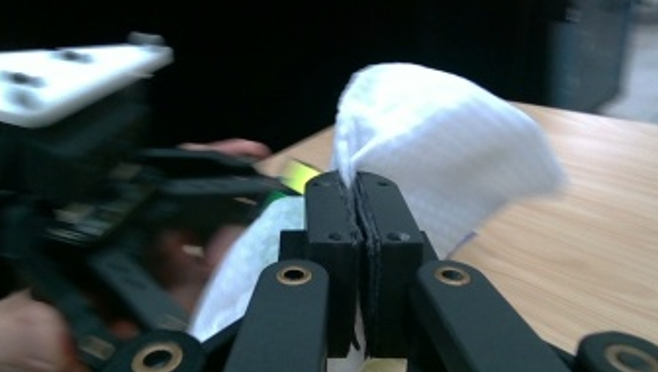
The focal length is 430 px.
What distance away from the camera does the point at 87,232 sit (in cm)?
14.7

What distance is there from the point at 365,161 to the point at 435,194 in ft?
0.07

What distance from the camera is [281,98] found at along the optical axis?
1.19m

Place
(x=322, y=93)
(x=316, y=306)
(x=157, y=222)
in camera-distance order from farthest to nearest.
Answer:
(x=322, y=93) → (x=157, y=222) → (x=316, y=306)

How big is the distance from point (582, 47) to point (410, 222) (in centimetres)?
177.5

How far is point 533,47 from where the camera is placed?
1.32 meters

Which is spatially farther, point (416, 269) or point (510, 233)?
point (510, 233)

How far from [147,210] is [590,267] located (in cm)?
29.9

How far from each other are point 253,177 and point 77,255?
77mm

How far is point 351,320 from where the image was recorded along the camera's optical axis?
3.02 inches

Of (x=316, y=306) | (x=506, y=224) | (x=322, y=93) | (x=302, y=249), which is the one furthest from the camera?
(x=322, y=93)

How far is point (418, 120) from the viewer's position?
115mm

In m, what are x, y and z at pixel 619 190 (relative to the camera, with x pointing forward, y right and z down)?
(0.375, 0.251, 0.004)

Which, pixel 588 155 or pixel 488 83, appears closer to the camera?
pixel 588 155

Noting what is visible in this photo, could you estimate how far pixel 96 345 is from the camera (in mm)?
125

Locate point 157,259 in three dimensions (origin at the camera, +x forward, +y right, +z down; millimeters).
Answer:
(185, -76, 32)

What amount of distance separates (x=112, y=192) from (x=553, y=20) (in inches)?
56.73

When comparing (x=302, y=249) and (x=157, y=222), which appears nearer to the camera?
(x=302, y=249)

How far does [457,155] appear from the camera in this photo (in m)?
0.12

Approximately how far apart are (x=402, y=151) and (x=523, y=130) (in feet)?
0.12

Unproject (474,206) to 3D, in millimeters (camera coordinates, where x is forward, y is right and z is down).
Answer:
(122, 41, 6)

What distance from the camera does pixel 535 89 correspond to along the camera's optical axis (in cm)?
139.0

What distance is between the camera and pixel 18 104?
0.12 meters
